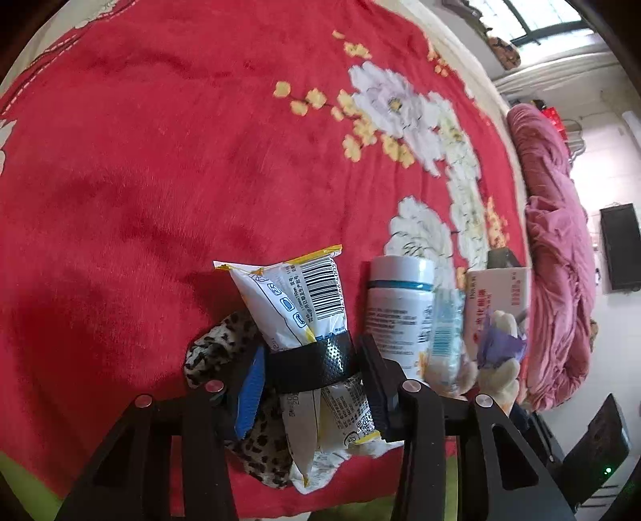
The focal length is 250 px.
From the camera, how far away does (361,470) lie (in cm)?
15.3

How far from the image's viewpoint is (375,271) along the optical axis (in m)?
0.163

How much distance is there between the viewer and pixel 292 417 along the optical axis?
92mm

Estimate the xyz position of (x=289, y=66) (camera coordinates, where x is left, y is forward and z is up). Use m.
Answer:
(0.023, 0.156, 0.179)

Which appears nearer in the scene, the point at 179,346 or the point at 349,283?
the point at 179,346

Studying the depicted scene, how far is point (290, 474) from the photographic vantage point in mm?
102

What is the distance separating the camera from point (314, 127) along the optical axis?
0.532 ft

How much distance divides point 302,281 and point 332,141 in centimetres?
12.5

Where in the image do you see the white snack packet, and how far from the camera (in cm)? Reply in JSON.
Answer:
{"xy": [297, 305], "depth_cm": 10.0}

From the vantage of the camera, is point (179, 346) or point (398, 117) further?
point (398, 117)

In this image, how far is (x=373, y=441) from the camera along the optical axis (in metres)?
0.114

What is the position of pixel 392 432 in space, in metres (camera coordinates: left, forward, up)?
(-0.023, 0.061, -0.048)

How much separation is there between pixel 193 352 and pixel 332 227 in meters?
0.114

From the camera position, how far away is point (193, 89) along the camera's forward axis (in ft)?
0.376

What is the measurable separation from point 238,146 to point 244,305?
0.310 ft

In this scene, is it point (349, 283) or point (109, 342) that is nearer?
point (109, 342)

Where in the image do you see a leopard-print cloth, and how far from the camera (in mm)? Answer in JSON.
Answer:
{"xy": [216, 345], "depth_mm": 111}

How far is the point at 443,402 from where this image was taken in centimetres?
7.0

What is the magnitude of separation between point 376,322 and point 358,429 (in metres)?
0.076
